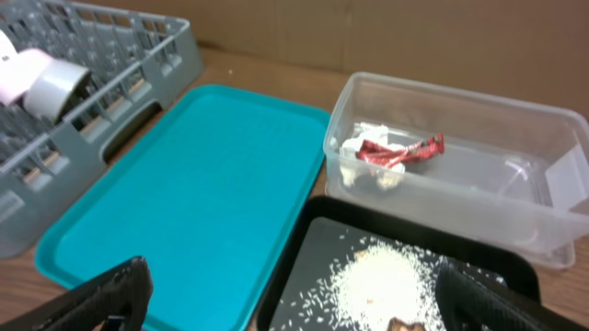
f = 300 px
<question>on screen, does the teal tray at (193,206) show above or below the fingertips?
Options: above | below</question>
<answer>above</answer>
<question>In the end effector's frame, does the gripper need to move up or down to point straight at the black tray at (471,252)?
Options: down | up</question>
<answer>down</answer>
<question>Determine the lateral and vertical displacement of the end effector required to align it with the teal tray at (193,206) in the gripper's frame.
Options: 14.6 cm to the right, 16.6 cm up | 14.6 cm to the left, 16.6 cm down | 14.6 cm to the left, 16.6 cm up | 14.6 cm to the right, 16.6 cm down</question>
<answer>14.6 cm to the left, 16.6 cm down</answer>
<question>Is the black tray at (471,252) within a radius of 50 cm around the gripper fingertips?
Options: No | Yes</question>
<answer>Yes</answer>
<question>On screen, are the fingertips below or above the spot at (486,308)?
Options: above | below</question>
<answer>above</answer>
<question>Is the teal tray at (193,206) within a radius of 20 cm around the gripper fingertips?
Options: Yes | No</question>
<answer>No</answer>
